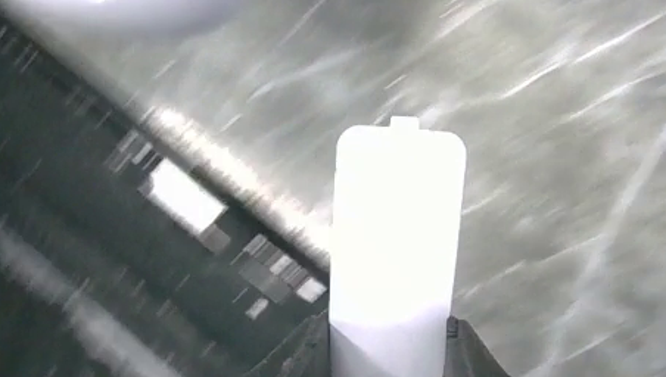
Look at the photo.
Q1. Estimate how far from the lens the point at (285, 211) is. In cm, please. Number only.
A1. 23.1

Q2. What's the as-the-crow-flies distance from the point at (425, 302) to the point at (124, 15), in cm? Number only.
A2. 17.0

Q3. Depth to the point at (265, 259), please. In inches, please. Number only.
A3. 9.2

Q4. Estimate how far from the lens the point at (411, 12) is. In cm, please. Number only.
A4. 21.6

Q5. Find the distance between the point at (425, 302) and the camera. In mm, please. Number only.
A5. 136

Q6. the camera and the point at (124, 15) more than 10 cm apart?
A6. yes

